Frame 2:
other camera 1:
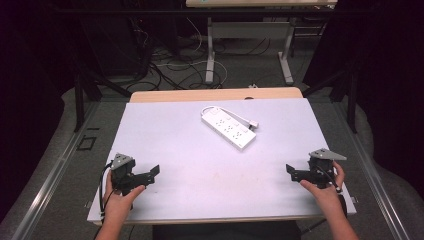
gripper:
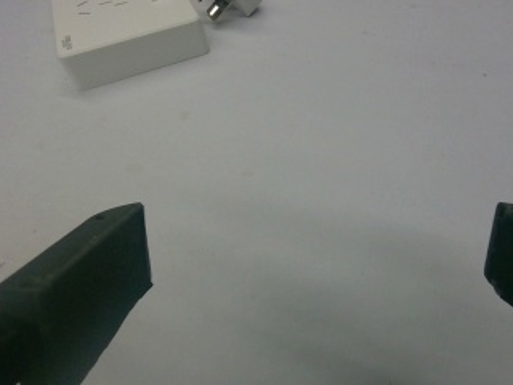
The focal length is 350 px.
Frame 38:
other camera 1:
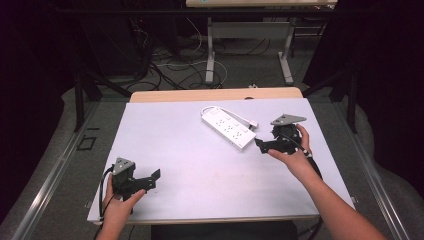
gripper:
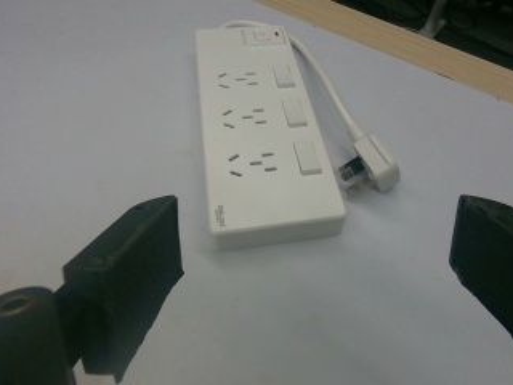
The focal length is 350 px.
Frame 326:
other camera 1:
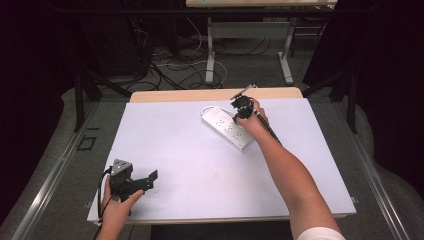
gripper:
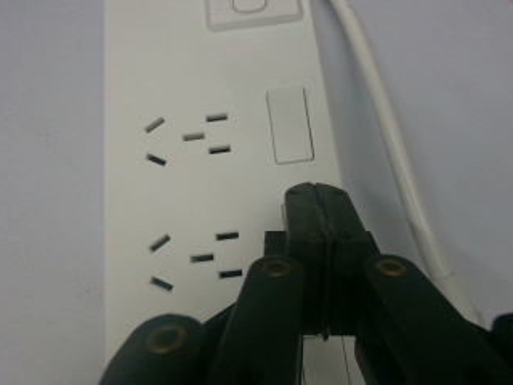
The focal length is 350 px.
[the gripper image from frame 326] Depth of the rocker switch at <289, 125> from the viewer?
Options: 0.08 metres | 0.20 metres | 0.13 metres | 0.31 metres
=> 0.13 metres
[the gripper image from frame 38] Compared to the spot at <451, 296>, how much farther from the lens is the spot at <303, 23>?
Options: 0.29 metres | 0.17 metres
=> 0.17 metres
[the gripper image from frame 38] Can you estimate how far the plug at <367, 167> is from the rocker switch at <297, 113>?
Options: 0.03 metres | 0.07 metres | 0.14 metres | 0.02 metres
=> 0.07 metres
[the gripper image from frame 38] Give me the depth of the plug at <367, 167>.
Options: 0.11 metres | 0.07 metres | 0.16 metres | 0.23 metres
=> 0.23 metres
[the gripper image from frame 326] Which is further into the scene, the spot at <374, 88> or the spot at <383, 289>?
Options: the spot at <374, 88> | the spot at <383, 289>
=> the spot at <374, 88>
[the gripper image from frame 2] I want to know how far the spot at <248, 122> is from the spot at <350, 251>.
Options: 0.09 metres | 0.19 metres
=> 0.09 metres
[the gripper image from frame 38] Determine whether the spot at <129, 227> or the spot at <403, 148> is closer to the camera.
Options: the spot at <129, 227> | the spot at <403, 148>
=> the spot at <129, 227>
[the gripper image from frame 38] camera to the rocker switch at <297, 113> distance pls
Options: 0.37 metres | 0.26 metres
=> 0.26 metres
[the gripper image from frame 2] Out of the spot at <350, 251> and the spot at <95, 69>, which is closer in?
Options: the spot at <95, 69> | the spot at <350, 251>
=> the spot at <350, 251>
